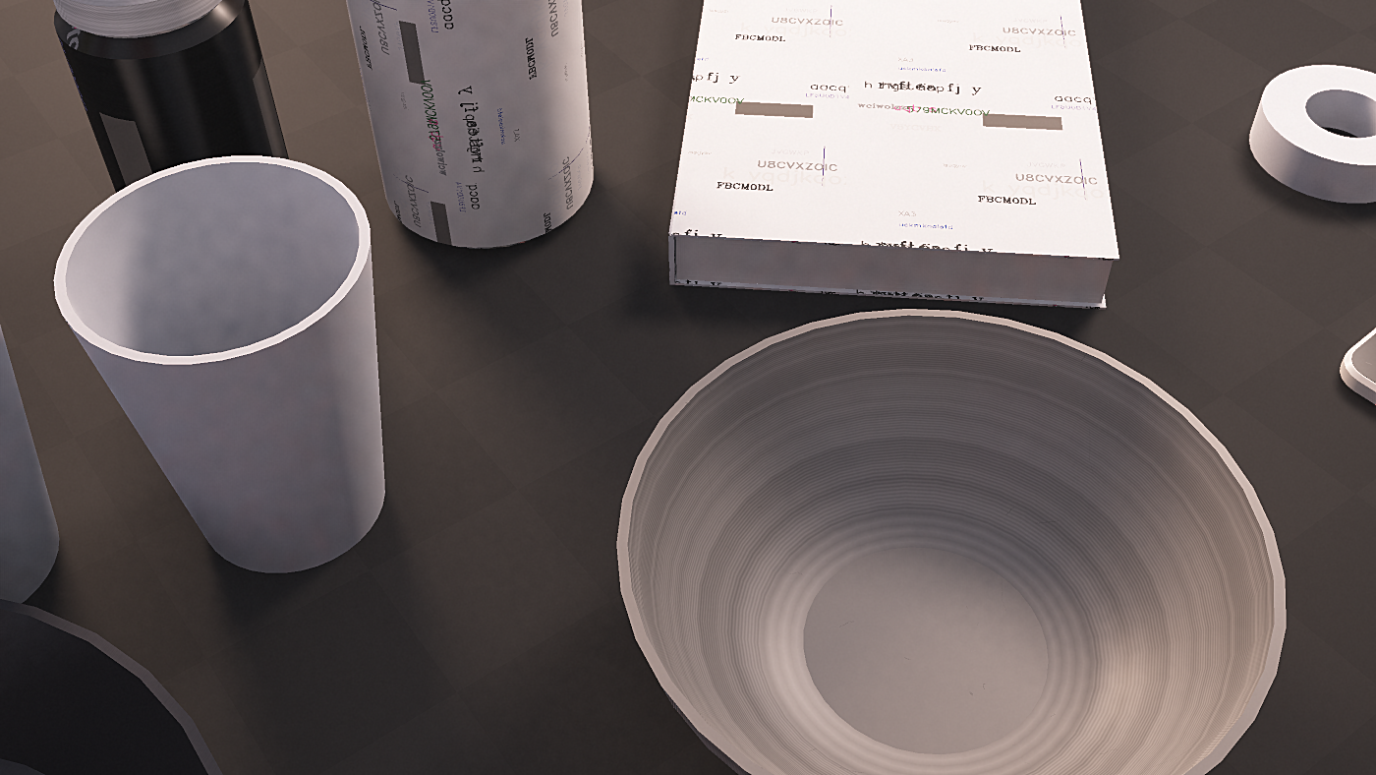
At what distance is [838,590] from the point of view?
464mm

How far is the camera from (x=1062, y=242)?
54.0 cm

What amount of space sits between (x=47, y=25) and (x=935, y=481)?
466mm

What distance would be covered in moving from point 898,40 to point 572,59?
15.9cm

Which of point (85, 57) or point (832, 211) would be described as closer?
point (85, 57)

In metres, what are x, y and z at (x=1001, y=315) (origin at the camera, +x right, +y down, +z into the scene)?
(0.115, -0.027, 0.551)

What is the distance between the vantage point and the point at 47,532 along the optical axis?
47.0cm

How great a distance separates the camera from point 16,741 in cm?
42.4

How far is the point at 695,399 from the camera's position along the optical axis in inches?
17.67

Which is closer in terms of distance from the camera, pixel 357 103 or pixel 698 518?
pixel 698 518

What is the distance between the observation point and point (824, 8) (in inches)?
25.34

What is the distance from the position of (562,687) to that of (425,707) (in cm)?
4.1

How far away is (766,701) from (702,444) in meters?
0.079

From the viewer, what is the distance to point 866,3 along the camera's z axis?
2.119 ft

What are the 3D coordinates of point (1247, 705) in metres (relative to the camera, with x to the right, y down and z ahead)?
(0.140, 0.079, 0.375)

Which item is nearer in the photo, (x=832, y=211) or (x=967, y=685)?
(x=967, y=685)

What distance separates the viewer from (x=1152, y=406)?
1.473 ft

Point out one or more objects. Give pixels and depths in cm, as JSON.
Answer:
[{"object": "bowl", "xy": [948, 559], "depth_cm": 47.1}]
